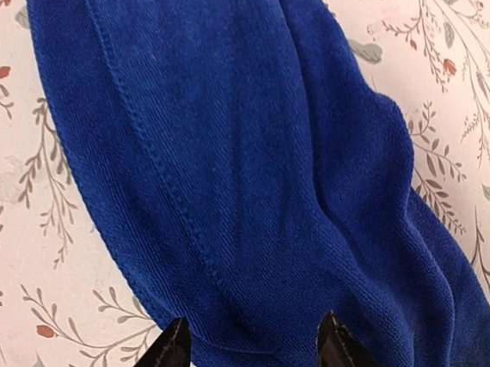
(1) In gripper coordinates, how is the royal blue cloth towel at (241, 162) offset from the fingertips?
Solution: 1 cm left, 4 cm up, 5 cm forward
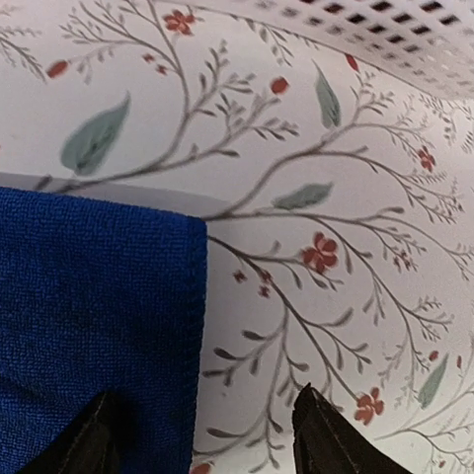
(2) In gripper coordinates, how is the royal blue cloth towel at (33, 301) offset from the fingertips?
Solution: 5 cm left, 3 cm up, 1 cm forward
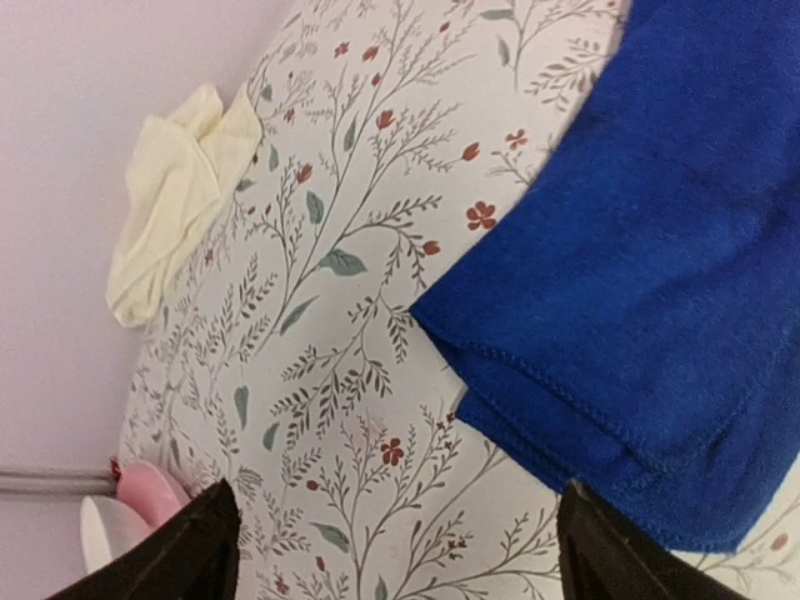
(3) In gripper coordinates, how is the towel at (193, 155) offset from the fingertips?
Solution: 19 cm left, 5 cm up, 31 cm forward
